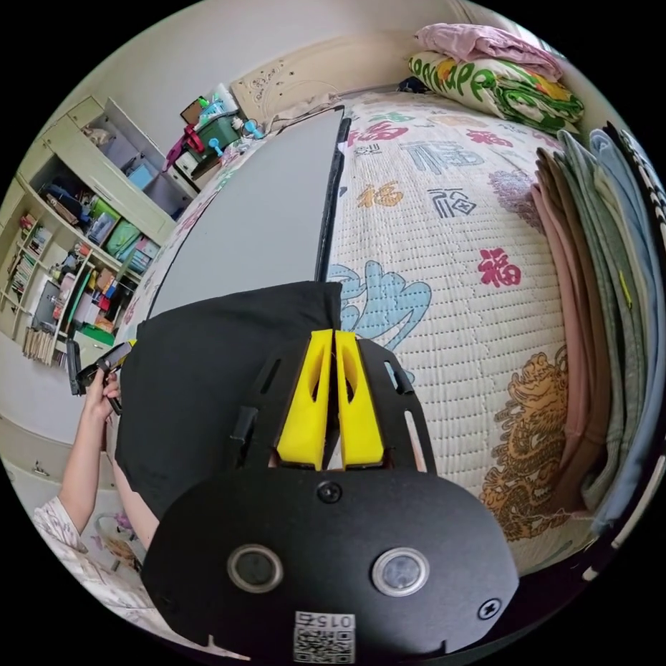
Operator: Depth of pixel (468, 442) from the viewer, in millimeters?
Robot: The camera is 145mm from pixel (468, 442).
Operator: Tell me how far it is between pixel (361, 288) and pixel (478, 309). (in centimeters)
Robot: 14.0cm or so.
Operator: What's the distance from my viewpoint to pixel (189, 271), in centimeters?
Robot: 41.3cm from the camera.
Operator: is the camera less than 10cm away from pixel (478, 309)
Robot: No.
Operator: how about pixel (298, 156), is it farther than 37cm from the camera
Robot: Yes.
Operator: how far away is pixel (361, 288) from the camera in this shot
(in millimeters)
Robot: It's roughly 246mm from the lens.
